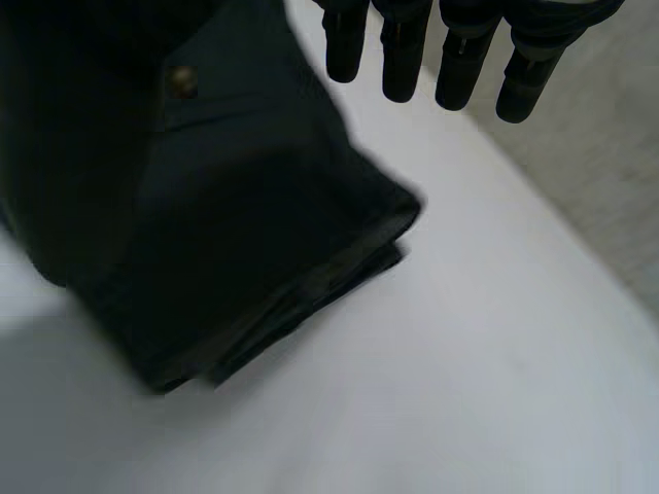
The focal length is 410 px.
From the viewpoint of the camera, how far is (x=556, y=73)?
1.818ft

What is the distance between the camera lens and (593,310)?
1.607ft

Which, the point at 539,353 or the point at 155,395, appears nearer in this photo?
the point at 155,395

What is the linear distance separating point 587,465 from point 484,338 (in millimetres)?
118

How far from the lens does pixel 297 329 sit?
8.52 inches

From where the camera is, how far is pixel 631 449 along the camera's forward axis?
353 mm

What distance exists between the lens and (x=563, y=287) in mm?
474

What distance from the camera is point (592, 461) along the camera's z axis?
30.8 centimetres

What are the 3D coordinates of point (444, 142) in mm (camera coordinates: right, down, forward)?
(150, -128, 514)

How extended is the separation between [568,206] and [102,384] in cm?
64.5

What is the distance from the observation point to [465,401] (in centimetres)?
26.3

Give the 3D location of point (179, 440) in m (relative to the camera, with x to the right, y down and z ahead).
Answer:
(-0.057, 0.077, 0.156)

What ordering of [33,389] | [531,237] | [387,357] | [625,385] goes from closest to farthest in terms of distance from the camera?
[33,389]
[387,357]
[625,385]
[531,237]

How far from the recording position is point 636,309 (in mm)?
598

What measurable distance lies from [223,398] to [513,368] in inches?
9.34

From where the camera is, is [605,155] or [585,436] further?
[605,155]

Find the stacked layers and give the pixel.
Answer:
[278,309]

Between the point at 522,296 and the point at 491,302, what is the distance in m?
0.063
